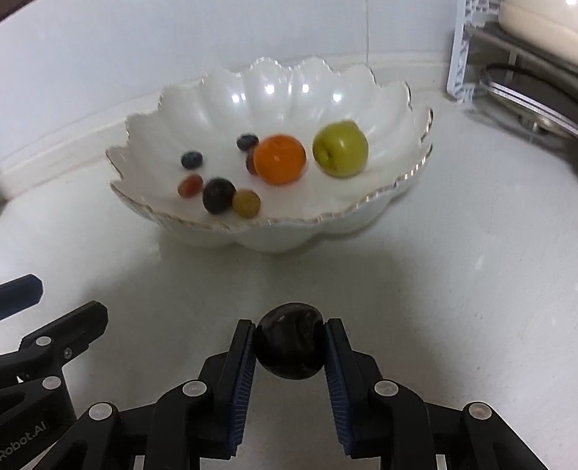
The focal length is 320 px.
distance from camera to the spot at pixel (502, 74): 15.2 inches
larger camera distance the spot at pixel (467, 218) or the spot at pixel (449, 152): the spot at pixel (449, 152)
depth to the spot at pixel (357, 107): 12.4 inches
